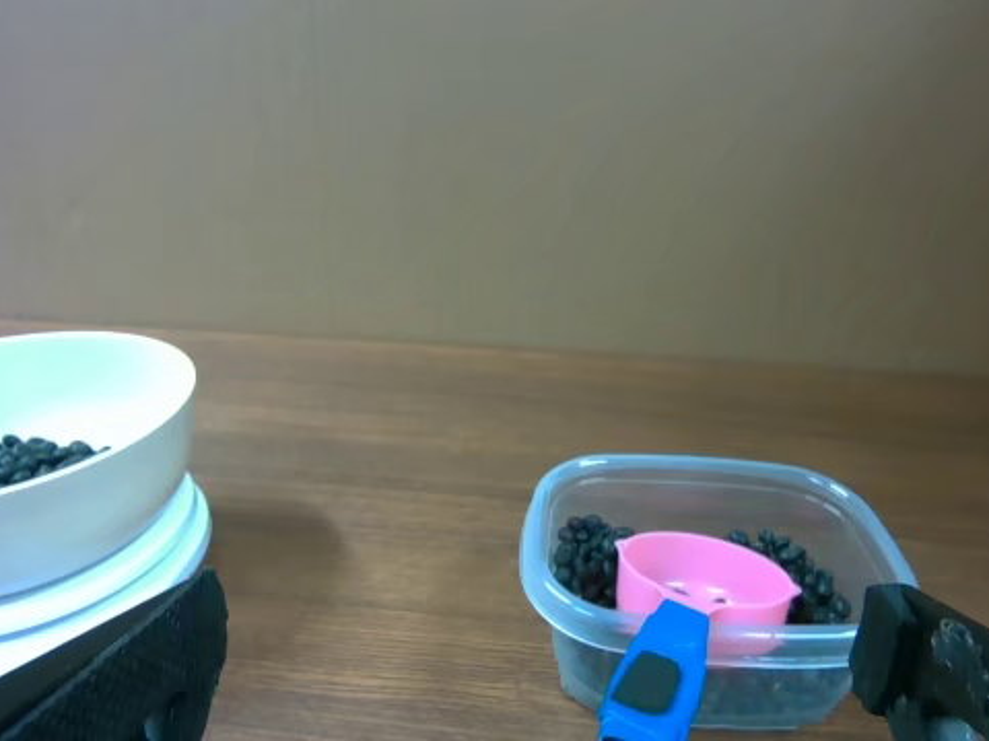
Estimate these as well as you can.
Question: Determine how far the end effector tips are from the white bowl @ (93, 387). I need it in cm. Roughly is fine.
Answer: Roughly 38 centimeters

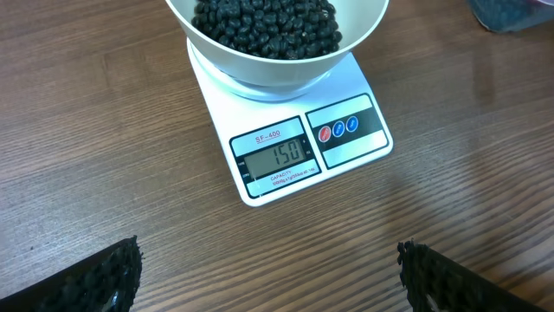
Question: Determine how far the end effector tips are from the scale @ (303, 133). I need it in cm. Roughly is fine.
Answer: Roughly 17 centimeters

